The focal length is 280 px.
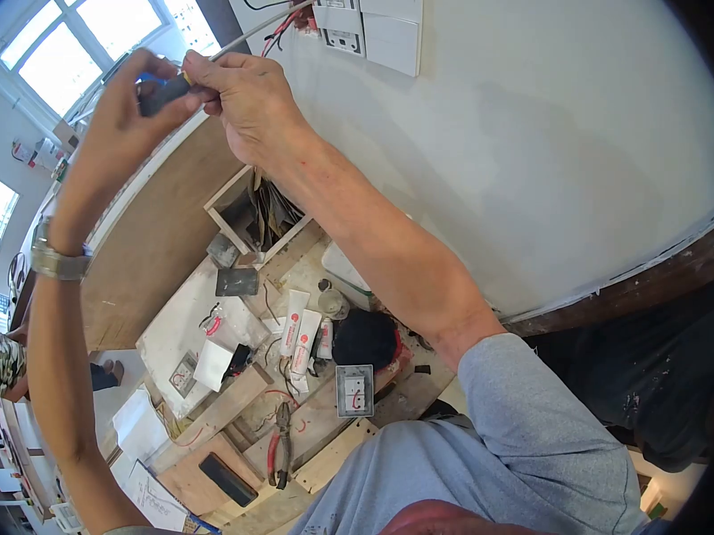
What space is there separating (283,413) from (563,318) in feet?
2.075

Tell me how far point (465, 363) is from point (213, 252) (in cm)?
72.4

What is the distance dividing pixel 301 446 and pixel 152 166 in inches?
29.30

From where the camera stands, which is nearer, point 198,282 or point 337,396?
point 337,396

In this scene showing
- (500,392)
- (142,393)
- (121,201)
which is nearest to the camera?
(500,392)

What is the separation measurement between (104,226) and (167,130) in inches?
20.50

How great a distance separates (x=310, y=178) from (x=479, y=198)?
312mm

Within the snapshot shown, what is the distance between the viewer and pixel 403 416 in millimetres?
583

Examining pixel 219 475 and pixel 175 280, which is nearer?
pixel 219 475

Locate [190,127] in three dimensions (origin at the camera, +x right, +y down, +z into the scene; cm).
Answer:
(-38.5, -33.2, 49.3)

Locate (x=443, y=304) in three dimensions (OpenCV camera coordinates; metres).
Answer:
(0.086, 0.037, 0.262)

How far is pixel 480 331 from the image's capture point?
25.6 cm

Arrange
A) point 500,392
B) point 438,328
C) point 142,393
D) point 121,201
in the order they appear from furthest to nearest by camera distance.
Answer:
point 142,393 → point 121,201 → point 438,328 → point 500,392

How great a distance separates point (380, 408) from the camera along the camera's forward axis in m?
0.595

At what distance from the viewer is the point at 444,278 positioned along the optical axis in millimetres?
253

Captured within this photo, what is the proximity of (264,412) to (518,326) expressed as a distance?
27.44 inches

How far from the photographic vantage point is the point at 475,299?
26.9 cm

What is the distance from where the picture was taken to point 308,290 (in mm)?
698

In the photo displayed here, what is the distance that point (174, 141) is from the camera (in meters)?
0.485

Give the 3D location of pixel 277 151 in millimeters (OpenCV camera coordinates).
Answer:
(-63, -95, 201)

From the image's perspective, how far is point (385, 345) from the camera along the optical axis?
1.904 feet

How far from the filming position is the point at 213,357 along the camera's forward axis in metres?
0.573
